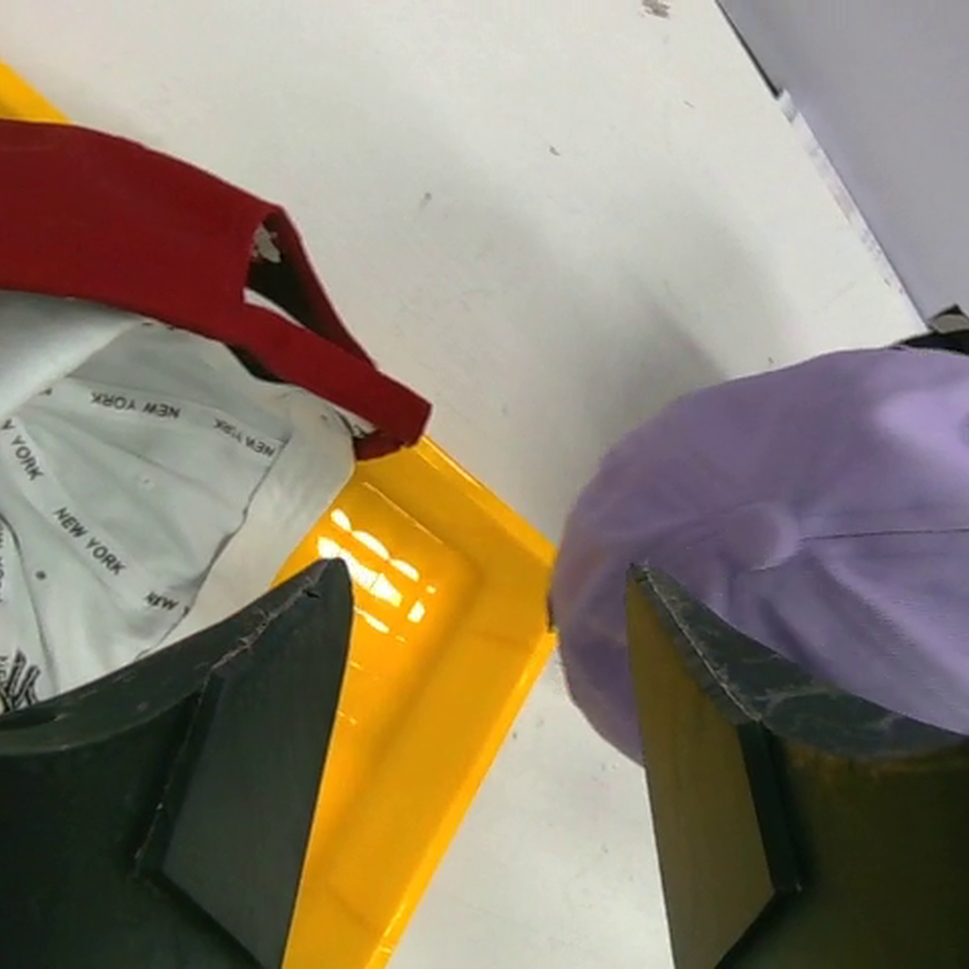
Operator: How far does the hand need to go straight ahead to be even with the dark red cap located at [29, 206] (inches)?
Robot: 3.9 inches in the pointing direction.
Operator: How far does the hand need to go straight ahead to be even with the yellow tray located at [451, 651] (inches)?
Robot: 5.0 inches in the pointing direction.
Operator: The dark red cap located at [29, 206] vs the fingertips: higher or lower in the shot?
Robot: In the shot, the dark red cap located at [29, 206] appears higher than the fingertips.
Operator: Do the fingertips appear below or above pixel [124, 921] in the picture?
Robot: The fingertips appear above pixel [124, 921] in the picture.
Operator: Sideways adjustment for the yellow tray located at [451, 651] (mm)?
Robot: For the yellow tray located at [451, 651]: 30 millimeters left.
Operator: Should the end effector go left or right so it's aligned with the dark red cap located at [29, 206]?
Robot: That's left.
